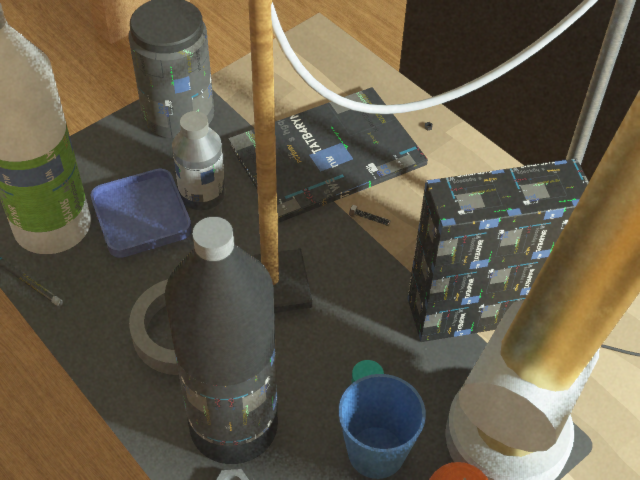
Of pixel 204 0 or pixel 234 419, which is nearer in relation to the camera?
pixel 234 419

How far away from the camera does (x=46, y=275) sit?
110.9 cm

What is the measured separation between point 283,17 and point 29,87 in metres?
1.599

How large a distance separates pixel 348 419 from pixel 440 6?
75.0cm

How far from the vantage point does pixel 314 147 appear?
121.7 centimetres

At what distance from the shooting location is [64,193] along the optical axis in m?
1.068

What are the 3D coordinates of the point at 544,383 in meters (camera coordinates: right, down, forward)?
(0.185, 0.118, 0.834)

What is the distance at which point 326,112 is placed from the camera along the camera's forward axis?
1253 mm

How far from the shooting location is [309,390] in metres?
1.029

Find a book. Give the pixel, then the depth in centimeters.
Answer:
[332, 154], 121.0 centimeters

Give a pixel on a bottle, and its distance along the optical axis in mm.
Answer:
[224,345], 804 mm

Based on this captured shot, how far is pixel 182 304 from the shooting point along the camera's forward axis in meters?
0.793

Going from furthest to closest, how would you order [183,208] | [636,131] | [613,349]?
[183,208]
[613,349]
[636,131]

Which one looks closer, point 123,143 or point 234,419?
point 234,419

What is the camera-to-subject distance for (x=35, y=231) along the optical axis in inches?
43.06

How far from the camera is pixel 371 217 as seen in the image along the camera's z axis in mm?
1157

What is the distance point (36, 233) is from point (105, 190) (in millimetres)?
112

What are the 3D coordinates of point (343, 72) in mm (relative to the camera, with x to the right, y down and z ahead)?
(31, -217, 1312)

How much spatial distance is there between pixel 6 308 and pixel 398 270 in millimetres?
1090
